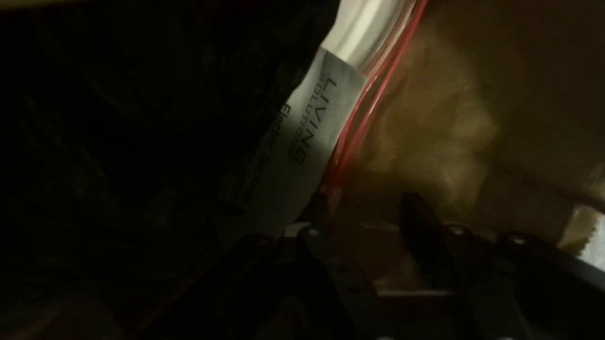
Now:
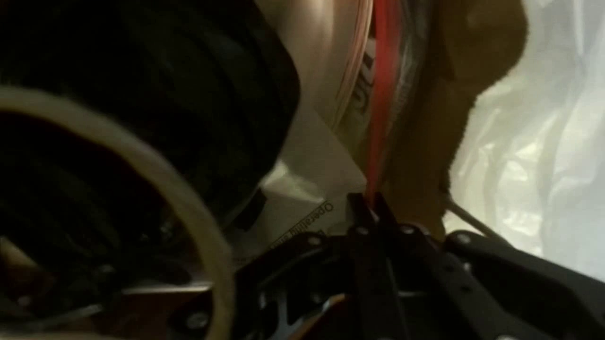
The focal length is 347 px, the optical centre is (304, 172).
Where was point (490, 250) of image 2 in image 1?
on the gripper
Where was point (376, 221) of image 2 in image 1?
on the gripper
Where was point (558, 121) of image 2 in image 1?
out of view
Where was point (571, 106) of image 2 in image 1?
out of view
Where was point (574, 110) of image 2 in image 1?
out of view
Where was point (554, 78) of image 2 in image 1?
out of view
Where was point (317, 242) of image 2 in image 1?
on the gripper
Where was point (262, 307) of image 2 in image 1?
on the gripper
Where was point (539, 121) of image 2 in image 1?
out of view
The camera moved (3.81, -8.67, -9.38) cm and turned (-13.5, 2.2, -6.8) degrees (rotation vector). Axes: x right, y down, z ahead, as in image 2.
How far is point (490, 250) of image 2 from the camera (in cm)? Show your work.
Same point in image 1: it moves with the camera, so can't triangulate
Depth ≈ 11.4 cm
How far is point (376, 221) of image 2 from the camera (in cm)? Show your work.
Same point in image 1: it moves with the camera, so can't triangulate
Depth ≈ 13.9 cm
